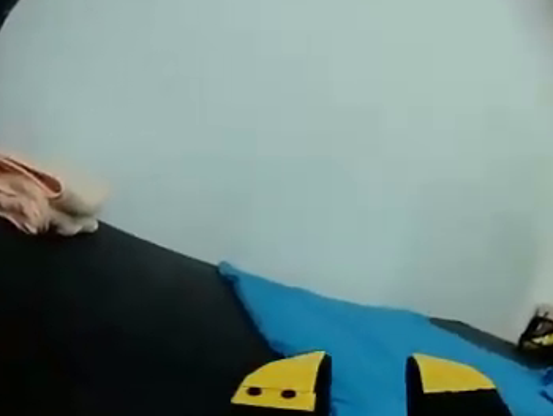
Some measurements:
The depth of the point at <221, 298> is 412 millimeters.
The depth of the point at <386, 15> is 653 millimeters.
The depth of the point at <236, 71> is 577 millimeters.
